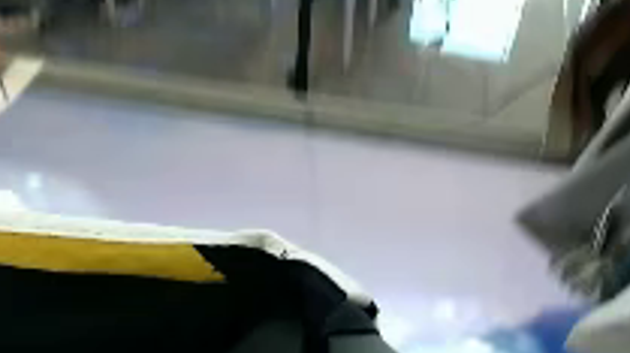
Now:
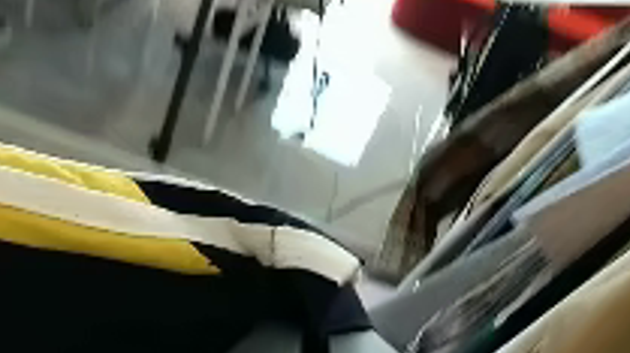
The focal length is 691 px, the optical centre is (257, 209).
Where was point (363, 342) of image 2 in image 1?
on the gripper
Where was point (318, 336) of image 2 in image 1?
on the gripper
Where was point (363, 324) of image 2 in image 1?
on the gripper
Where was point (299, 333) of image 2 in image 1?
on the gripper
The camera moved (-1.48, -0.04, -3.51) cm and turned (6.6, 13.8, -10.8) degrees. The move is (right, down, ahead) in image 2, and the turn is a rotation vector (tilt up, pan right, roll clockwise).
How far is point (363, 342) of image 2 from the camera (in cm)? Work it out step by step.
In image 1: it moves with the camera, so can't triangulate
Depth: about 13.3 cm
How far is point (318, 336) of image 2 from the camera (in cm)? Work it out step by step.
In image 1: it moves with the camera, so can't triangulate
Depth: about 14.4 cm
